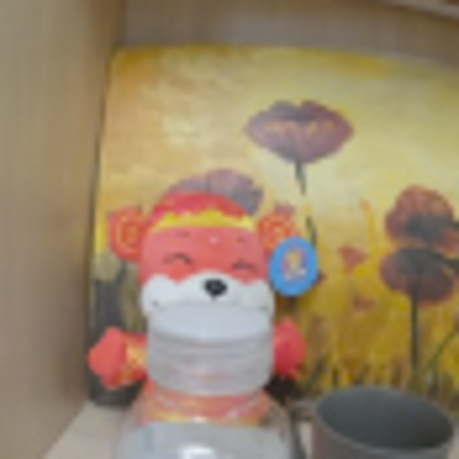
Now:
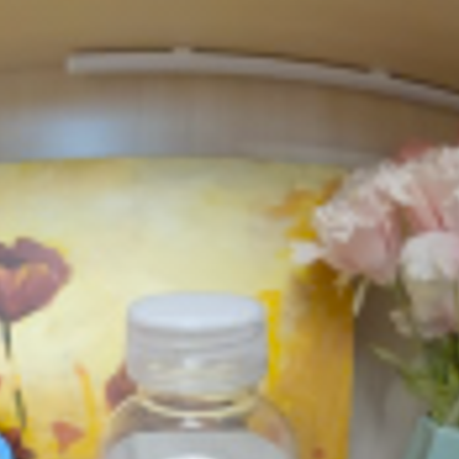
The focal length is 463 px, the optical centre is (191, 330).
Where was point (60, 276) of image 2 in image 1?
[344, 132]
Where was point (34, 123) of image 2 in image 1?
[293, 24]
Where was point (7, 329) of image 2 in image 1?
[301, 169]
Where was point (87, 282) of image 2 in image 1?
[365, 139]
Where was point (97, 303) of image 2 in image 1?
[375, 155]
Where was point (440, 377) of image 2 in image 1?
out of view
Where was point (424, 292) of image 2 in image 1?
out of view
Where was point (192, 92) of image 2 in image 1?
[412, 23]
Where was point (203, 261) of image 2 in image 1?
[445, 135]
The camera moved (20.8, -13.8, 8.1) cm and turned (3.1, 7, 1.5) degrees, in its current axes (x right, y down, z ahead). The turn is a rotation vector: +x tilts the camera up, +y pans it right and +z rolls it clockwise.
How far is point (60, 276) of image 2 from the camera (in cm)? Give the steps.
Same point in image 1: (344, 132)
Lens distortion: too large to triangulate
Depth by eye: about 37.3 cm
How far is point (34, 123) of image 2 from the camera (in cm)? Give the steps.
Same point in image 1: (293, 24)
Lens distortion: too large to triangulate
Depth by eye: about 39.9 cm
